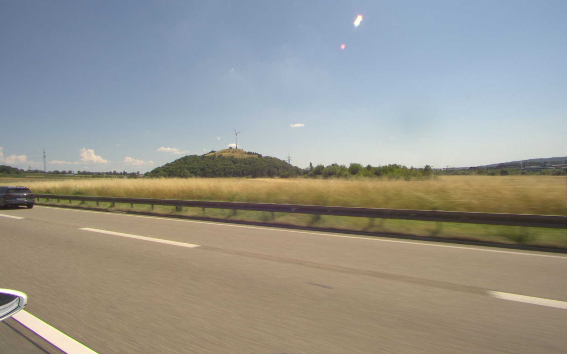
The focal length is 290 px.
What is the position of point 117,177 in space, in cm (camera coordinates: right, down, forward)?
(-1455, -44, 2536)

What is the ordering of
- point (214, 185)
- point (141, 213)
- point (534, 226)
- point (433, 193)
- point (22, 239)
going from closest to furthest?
point (534, 226), point (22, 239), point (433, 193), point (141, 213), point (214, 185)

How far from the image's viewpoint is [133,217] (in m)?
14.0

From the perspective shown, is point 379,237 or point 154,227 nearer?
point 379,237

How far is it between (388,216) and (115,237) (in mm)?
8243

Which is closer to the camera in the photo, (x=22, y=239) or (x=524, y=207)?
(x=22, y=239)

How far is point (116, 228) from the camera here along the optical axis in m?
10.3

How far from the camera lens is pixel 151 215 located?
14.8 m

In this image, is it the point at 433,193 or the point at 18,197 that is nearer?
the point at 433,193

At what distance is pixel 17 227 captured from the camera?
34.2 feet

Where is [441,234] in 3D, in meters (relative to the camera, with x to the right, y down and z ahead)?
(4.57, 1.45, 8.40)

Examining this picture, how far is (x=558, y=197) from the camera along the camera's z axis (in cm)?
955

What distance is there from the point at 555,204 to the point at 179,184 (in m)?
19.6

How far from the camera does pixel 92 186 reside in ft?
85.0

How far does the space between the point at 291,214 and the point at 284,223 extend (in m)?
2.03

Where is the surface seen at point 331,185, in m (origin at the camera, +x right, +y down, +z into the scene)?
(2.45, 0.18, 14.98)

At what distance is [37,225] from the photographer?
10841mm

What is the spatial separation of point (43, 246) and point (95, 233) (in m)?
1.96

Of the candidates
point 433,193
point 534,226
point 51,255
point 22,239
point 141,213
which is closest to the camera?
point 51,255

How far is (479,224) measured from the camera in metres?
7.77

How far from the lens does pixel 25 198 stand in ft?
60.0

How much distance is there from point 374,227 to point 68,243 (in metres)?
8.81

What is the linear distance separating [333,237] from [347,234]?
2.41 feet
